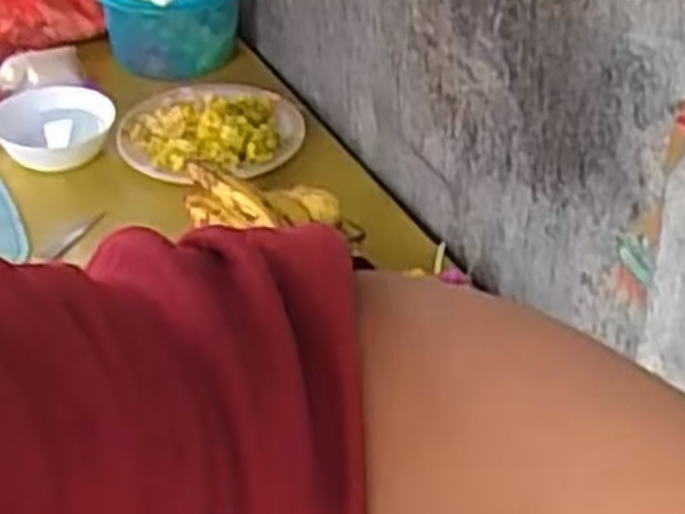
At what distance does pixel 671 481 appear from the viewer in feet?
0.99

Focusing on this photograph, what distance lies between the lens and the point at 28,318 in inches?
10.70

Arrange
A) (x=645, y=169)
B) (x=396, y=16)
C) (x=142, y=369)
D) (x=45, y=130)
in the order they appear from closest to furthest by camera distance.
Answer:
1. (x=142, y=369)
2. (x=645, y=169)
3. (x=396, y=16)
4. (x=45, y=130)

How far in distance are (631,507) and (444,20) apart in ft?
2.56

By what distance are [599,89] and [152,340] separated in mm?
630

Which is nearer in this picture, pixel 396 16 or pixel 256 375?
pixel 256 375

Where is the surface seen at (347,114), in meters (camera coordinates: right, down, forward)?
(0.005, -0.166, 1.271)

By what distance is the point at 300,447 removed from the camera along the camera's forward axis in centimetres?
31.3

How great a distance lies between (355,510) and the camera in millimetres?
328

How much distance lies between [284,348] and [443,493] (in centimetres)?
6.3

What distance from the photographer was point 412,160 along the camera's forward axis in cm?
117.0

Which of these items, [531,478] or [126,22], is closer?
[531,478]

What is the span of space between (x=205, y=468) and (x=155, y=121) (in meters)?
1.01

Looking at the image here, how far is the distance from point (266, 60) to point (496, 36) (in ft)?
1.79

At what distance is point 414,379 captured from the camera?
1.114 ft

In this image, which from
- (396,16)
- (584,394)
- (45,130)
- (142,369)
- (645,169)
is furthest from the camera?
(45,130)

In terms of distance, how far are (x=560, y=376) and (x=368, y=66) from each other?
88.9 cm

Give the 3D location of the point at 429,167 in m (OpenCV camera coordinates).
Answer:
(0.090, -0.093, 1.138)

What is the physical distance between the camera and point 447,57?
3.366 ft

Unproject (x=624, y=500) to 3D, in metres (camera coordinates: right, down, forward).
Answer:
(0.076, 0.066, 0.300)

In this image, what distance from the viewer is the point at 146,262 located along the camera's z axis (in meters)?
0.33

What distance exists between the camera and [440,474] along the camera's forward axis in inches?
12.58

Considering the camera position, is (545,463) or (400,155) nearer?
(545,463)
